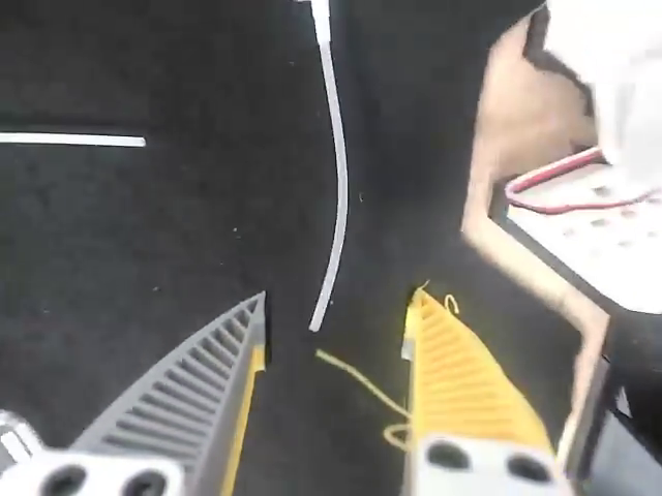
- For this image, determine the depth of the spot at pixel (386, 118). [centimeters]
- roughly 17.4 cm
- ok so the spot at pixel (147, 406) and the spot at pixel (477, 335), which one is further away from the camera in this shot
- the spot at pixel (477, 335)
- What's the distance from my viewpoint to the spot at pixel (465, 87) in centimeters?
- roughly 16.8 cm
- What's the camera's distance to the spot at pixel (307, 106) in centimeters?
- roughly 17.6 cm
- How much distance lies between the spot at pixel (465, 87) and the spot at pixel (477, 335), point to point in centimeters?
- roughly 9.3 cm
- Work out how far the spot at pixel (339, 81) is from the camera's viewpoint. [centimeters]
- roughly 17.4 cm
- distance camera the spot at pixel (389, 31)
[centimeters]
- roughly 17.0 cm
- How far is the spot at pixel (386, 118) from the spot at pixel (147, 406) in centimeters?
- roughly 12.8 cm
